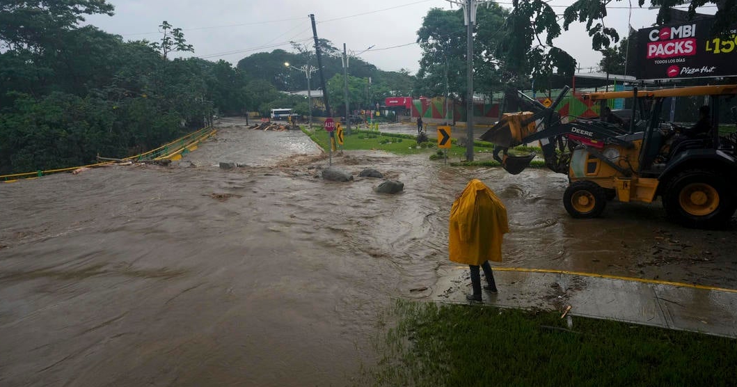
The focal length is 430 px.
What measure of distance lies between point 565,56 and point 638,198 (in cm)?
542

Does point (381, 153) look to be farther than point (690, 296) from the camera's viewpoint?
Yes

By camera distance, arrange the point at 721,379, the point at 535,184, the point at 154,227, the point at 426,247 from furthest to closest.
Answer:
the point at 535,184, the point at 154,227, the point at 426,247, the point at 721,379

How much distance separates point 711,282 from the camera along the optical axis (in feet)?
17.6

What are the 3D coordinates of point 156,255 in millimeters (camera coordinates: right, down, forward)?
(-3979, 1166, 8234)

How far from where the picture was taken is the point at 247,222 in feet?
33.4

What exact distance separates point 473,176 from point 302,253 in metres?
9.24

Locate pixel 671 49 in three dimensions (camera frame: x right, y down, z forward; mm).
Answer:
(14433, -6882, 19677)

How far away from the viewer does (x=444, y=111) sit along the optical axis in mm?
52360

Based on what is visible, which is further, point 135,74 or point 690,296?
point 135,74

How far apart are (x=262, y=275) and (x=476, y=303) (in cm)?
345

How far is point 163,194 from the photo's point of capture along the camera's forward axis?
13944 mm

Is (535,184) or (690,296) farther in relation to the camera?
(535,184)

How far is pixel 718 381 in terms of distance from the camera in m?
3.22

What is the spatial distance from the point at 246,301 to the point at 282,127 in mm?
45134

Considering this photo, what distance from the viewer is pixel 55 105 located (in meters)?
29.8

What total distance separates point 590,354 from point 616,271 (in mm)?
2873

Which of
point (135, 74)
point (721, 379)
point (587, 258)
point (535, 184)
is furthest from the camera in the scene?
point (135, 74)

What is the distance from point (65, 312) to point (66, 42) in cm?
4122

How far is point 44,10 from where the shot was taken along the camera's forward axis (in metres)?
36.6

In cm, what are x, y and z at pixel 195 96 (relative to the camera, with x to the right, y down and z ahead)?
(-1711, -967, 4307)

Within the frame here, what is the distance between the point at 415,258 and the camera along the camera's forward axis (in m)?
7.66

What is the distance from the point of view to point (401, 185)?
43.8 feet
